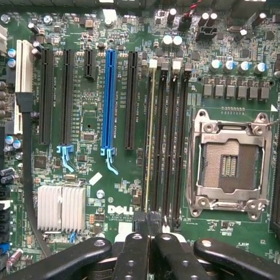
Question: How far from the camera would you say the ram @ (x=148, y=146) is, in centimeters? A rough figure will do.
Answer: 21 centimeters or so.

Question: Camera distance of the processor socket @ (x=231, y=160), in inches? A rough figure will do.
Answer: I'd say 9 inches.

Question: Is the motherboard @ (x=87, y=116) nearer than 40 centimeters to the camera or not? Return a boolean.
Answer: true

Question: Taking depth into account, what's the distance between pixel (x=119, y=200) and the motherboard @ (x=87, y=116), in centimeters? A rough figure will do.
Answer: 9 centimeters

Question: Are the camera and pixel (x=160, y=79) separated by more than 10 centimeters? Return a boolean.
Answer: true

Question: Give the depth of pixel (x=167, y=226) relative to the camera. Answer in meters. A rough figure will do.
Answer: Roughly 0.21 meters.

